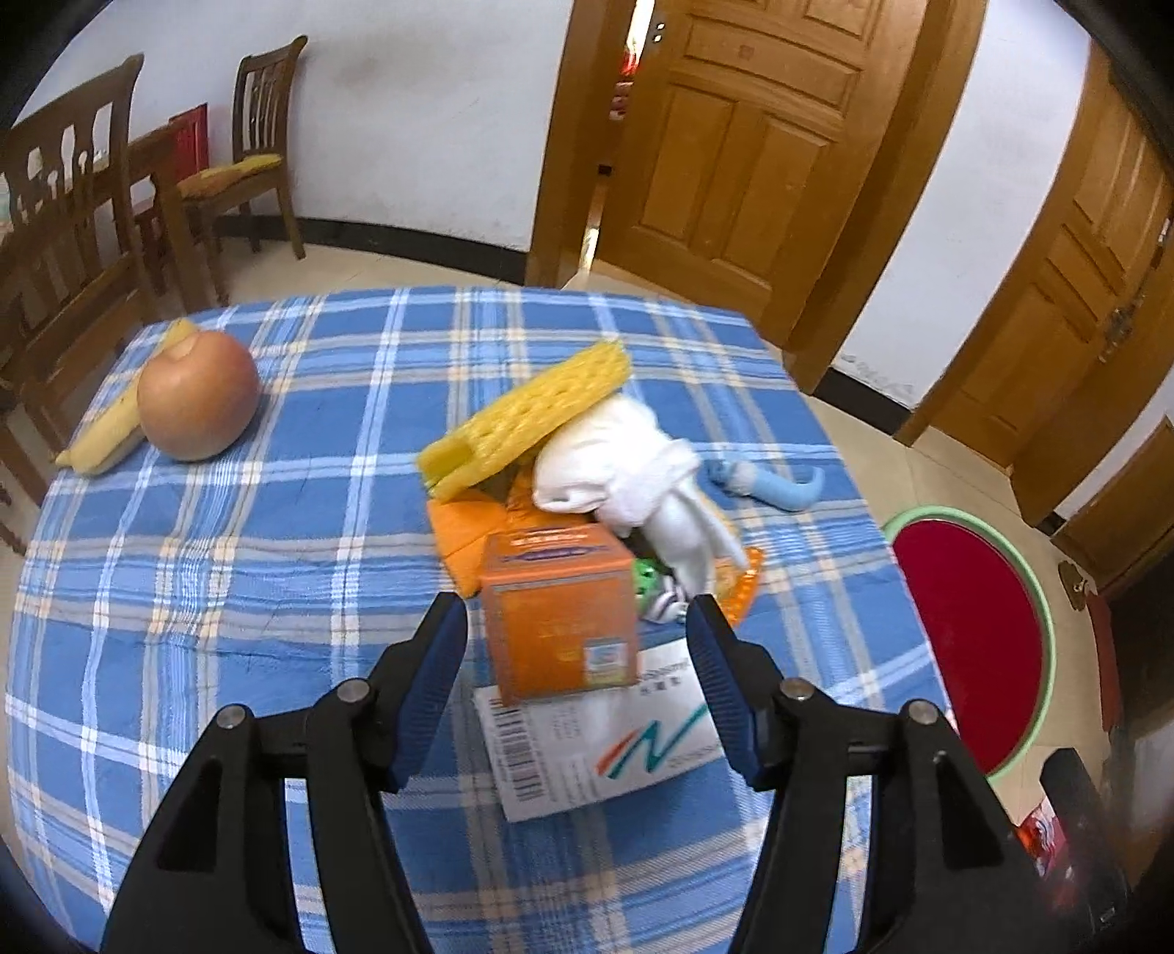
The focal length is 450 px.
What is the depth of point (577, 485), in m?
0.16
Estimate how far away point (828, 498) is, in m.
0.25
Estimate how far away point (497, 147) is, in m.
1.02
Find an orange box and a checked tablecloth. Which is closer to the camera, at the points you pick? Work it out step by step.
Orange box: pixel (558, 616), depth ≈ 12.3 cm
Checked tablecloth: pixel (220, 587), depth ≈ 15.0 cm
Compare the depths: 12.3 < 15.0
Answer: orange box
